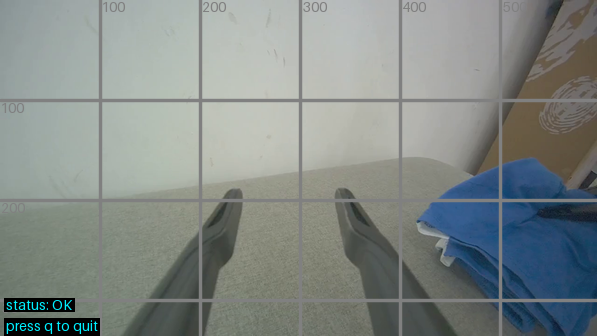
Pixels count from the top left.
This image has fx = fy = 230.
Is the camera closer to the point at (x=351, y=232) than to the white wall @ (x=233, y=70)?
yes
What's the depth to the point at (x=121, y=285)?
0.199 meters
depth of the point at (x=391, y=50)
0.529 meters
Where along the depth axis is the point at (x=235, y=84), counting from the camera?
0.429 meters
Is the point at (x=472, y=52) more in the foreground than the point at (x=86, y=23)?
no
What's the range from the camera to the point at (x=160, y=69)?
0.370 meters
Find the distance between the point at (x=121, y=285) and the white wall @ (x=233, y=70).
0.367 meters
